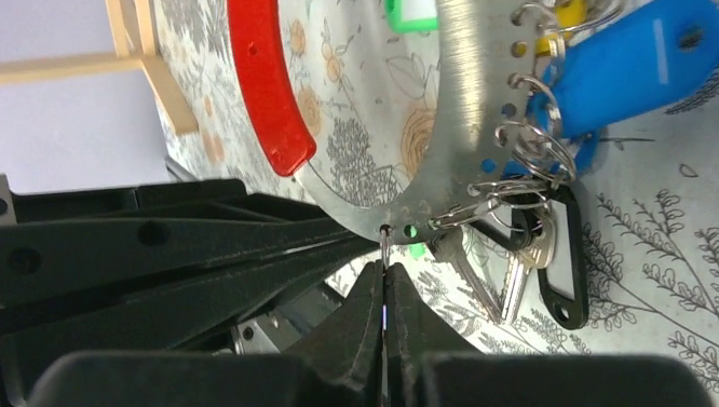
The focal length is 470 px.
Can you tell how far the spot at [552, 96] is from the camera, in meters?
0.113 m, roughly.
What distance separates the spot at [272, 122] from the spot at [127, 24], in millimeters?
Somewhere around 475 mm.
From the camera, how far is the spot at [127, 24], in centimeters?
About 53.6 cm from the camera.
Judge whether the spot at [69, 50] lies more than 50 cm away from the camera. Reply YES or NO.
YES.
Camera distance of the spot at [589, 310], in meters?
I'd estimate 0.138 m.
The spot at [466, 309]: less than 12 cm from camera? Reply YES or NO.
NO.
